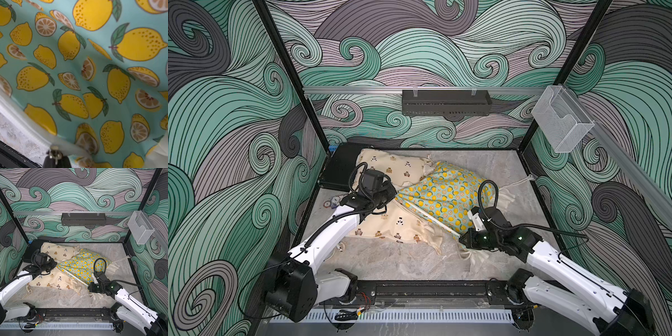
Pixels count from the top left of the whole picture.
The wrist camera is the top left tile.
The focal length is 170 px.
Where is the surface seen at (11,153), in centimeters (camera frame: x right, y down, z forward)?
(-12.7, 11.3, 27.6)

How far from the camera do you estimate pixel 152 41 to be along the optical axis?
11.3 centimetres

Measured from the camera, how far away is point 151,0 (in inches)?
3.89

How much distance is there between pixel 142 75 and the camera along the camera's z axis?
0.133 metres

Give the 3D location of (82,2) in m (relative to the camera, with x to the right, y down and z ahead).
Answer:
(-0.001, -0.051, 0.110)

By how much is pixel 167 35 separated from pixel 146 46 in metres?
0.012

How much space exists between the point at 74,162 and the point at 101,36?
0.080 metres

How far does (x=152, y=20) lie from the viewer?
0.344ft

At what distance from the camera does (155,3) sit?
0.326ft

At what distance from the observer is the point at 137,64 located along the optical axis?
0.417ft

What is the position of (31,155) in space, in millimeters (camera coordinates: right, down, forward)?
(-84, 104, 256)

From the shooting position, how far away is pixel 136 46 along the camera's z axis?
11.8cm

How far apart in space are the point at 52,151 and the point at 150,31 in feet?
0.293

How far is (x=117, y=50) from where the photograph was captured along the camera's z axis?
12.4cm

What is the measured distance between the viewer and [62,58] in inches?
5.61
